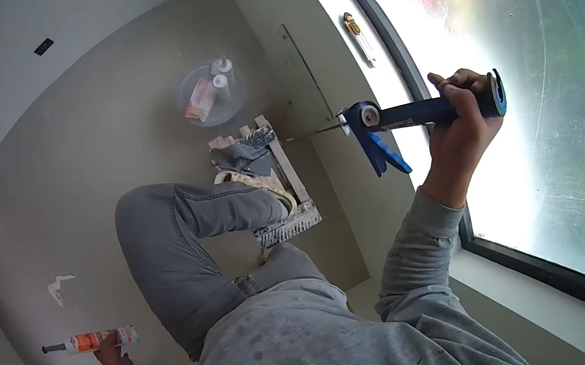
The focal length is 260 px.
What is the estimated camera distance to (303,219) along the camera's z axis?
938 millimetres

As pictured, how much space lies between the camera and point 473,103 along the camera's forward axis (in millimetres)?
202

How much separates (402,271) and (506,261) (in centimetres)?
49.8

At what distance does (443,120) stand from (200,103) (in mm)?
901

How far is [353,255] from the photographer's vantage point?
152.3cm

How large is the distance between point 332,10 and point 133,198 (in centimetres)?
69.5

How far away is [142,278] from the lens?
42.3 cm

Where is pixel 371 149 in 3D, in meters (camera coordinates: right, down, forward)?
(0.141, -0.059, 0.445)

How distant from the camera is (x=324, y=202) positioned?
154.7cm

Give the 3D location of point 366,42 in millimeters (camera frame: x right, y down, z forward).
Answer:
(203, -382, 608)

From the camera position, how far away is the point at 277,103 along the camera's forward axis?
1321mm

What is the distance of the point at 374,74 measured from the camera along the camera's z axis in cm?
62.9

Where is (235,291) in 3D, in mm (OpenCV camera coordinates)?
(-117, 224, 489)

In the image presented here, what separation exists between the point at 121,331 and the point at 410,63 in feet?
3.507

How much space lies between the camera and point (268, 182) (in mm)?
913

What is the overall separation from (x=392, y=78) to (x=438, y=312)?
601mm

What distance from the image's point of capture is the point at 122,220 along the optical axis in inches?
17.59

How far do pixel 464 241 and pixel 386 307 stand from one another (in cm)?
55.3
